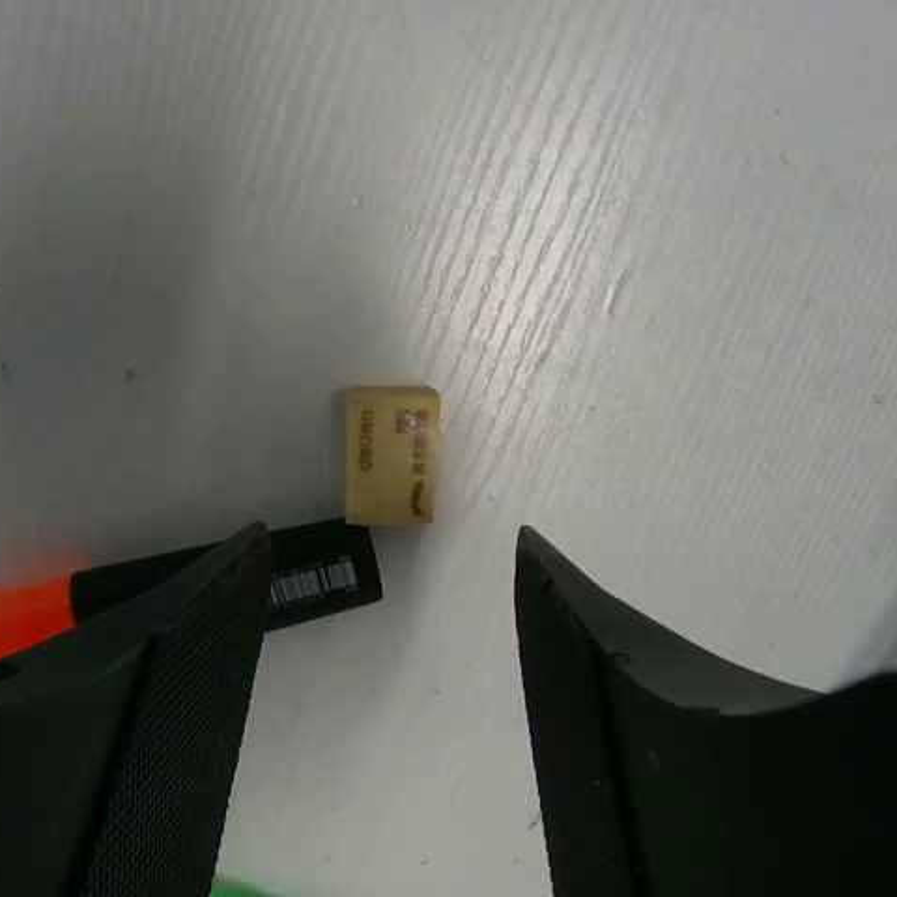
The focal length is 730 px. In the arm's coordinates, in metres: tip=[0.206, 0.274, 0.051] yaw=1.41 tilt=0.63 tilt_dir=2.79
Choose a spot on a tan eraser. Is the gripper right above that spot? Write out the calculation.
Tan eraser: pixel (393, 421)
Where the gripper would land: (378, 498)
Error right in the picture ≈ 0.004 m
Error up in the picture ≈ 0.018 m
Picture right, in the arm's axes = (cos(yaw), sin(yaw)) = (cos(1.41), sin(1.41)) = (0.160, 0.987)
Picture up, in the arm's axes = (-sin(yaw), cos(yaw)) = (-0.987, 0.160)
Move = error right · picture right + error up · picture up = 0.004 · (0.160, 0.987) + 0.018 · (-0.987, 0.160) = (-0.017, 0.007) m
New position = tip + move = (0.206, 0.274) + (-0.017, 0.007) = (0.189, 0.281) m
Distance to move = √((-0.017)² + 0.007²) = 0.018 m
Lined up (within 0.02 m)? 0.018 < 0.02, so yes
